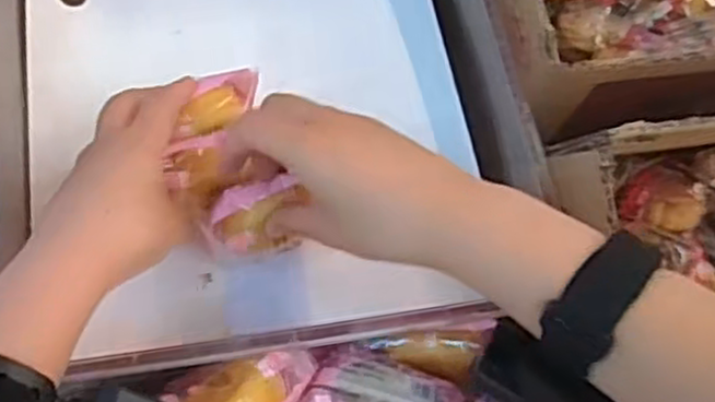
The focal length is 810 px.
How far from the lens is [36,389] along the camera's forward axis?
0.31m

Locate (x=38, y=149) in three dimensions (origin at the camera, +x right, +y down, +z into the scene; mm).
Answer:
(-194, -31, 475)

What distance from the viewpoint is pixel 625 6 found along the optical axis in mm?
555

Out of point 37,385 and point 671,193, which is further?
point 671,193

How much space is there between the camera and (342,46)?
0.53 m

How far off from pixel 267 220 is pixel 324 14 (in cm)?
17.0

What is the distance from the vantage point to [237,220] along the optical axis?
1.428 ft

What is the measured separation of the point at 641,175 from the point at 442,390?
0.636ft

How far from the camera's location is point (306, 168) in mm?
375

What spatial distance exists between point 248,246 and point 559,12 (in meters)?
0.28

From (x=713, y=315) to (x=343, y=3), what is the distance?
307 millimetres

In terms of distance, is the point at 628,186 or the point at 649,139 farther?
the point at 628,186

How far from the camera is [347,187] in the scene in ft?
1.21

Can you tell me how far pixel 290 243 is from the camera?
0.46 metres

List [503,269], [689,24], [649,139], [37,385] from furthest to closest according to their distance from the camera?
[689,24] > [649,139] > [503,269] > [37,385]

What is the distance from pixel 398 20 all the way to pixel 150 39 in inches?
6.51

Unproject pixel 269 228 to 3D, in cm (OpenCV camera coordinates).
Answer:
(-4.9, 1.5, 44.0)

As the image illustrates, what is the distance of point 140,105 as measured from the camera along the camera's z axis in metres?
0.42

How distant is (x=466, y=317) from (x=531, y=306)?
6.5cm

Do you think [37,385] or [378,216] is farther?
[378,216]

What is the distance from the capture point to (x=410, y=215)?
1.186 ft

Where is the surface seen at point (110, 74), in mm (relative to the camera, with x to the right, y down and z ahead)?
(-161, -82, 508)

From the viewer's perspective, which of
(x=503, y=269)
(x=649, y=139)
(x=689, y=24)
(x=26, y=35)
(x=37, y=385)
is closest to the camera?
(x=37, y=385)
